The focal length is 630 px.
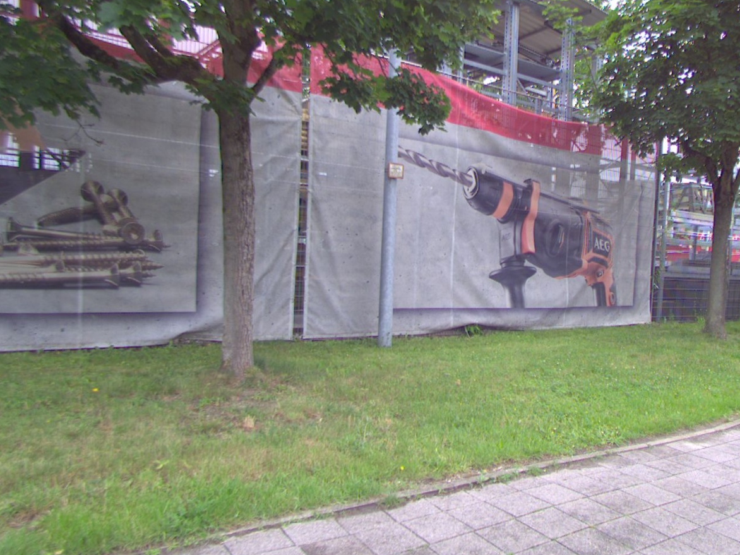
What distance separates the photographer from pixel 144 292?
26.4ft

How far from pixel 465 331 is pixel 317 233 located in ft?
10.1

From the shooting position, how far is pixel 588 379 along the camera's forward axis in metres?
6.81

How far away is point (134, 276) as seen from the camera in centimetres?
798

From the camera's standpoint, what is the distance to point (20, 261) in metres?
7.41

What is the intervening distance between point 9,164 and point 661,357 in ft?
27.1

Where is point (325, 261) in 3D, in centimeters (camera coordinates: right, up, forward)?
(-61, 22, 915)

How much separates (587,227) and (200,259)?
7.24 meters

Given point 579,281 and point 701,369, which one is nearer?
point 701,369

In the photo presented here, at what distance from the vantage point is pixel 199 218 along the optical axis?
8316 millimetres

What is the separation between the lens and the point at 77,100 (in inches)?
192

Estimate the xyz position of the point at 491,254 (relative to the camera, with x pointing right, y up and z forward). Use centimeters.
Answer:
(209, 39, 1057)

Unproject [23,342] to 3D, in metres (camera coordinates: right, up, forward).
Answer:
(-3.77, -0.70, 7.48)

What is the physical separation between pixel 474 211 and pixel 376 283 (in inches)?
85.0

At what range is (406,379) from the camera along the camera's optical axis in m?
6.69

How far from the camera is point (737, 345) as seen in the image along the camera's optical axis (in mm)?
9491

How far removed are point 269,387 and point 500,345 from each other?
4.23m

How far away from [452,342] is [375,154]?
2.93m

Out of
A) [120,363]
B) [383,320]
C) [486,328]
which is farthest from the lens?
[486,328]

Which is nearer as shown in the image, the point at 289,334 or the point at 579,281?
the point at 289,334

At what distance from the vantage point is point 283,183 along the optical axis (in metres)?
8.79

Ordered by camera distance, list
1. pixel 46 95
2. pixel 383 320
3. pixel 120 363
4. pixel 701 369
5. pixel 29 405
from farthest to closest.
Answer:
pixel 383 320 > pixel 701 369 > pixel 120 363 > pixel 29 405 > pixel 46 95

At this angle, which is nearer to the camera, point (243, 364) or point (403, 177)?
point (243, 364)
